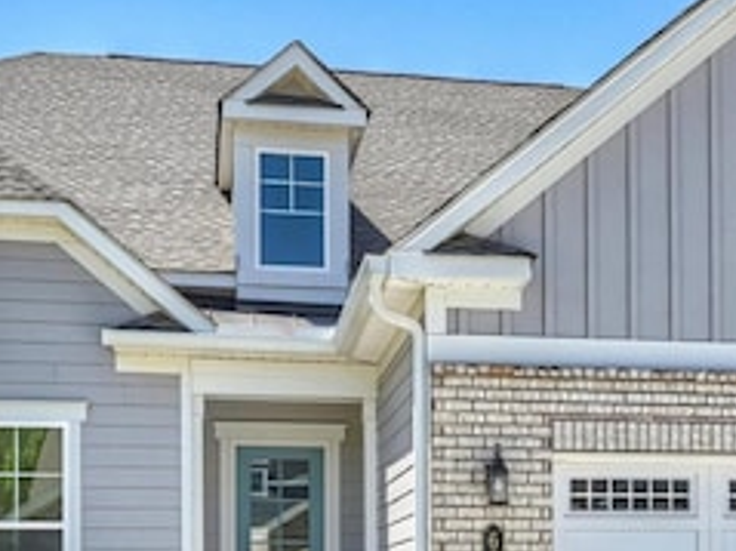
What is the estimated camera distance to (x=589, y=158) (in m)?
10.8

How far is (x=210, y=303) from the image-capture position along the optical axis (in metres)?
14.8

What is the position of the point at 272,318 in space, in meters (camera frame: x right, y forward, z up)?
(-0.85, 14.06, -0.39)

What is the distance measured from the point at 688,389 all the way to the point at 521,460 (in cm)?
129

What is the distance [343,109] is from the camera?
49.2 feet

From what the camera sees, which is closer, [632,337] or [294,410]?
[632,337]

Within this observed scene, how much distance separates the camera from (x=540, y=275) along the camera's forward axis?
10663mm

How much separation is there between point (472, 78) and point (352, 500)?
8051mm

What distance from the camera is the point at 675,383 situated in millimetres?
10715

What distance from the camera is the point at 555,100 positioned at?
798 inches

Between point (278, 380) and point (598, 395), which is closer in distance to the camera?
point (598, 395)

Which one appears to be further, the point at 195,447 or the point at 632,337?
the point at 195,447

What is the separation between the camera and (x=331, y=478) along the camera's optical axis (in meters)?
14.5

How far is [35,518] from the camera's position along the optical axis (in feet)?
43.3

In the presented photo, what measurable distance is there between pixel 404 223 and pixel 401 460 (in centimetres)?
474

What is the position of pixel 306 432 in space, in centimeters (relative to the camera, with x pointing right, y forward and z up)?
(-57, 1443, -146)

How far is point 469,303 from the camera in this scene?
10.6m

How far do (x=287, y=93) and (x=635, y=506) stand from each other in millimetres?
5994

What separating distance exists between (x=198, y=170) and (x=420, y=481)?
23.9 ft

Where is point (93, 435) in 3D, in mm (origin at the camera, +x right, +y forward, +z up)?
(-2311, 13312, -1362)

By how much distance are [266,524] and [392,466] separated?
2.47 m
